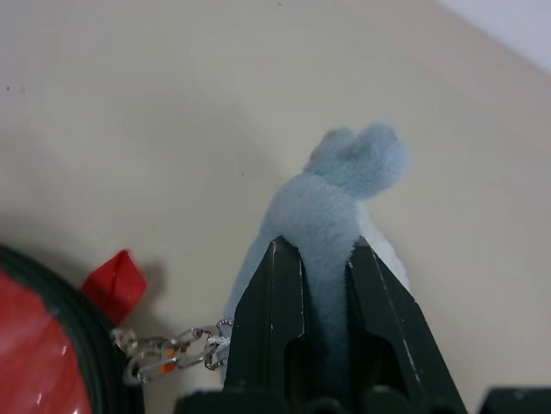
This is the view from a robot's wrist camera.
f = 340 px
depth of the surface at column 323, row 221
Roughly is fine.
Close to 0.08 meters.
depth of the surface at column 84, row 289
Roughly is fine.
Close to 0.15 meters.
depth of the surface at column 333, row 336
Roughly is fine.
Close to 0.07 meters.
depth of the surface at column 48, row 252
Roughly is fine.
Close to 0.16 meters.
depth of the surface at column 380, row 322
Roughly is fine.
Close to 0.06 meters.
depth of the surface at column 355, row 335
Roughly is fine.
Close to 0.07 meters.
